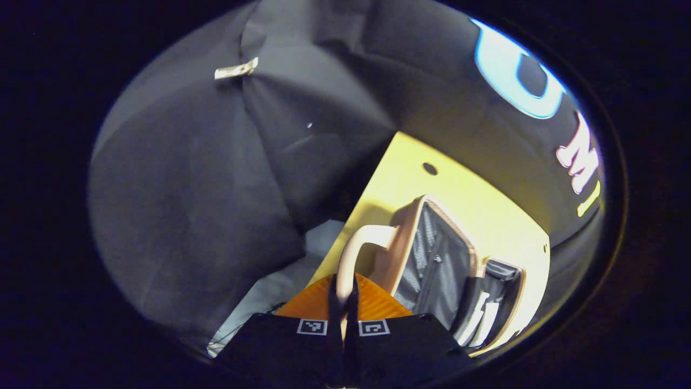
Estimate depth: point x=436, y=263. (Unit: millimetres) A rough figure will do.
Approx. 270 mm.

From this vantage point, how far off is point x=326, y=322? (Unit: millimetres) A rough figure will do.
Approx. 63 mm.

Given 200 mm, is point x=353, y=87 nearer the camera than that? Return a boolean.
False

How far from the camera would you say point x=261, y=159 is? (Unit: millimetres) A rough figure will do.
Approx. 421 mm.

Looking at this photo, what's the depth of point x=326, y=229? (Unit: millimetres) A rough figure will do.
Approx. 1179 mm.

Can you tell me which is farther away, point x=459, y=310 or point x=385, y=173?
Point x=385, y=173.

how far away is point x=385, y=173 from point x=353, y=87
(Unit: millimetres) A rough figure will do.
Approx. 305 mm.

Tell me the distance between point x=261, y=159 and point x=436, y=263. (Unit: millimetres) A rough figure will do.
Approx. 495 mm.

